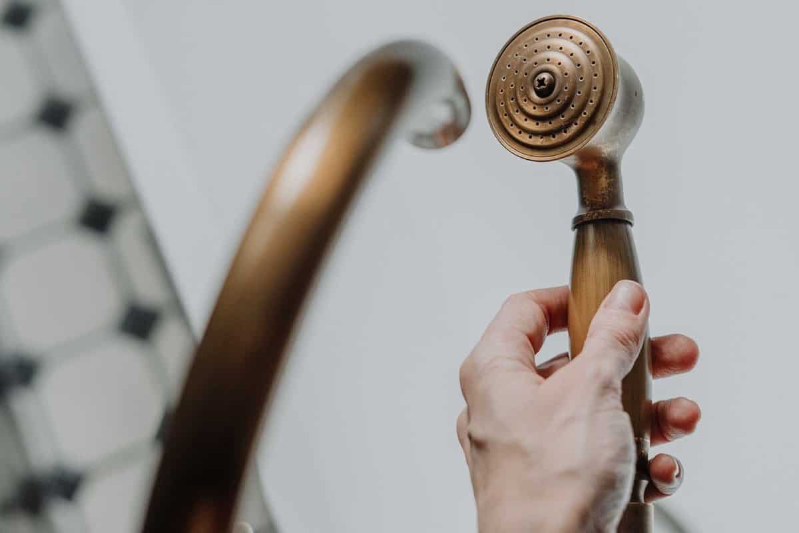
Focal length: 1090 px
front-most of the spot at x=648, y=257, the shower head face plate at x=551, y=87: the shower head face plate at x=551, y=87
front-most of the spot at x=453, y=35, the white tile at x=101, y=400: the spot at x=453, y=35
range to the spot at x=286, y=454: 64 centimeters
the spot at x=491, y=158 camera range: 60 centimeters
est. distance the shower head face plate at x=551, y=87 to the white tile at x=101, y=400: 43 centimeters
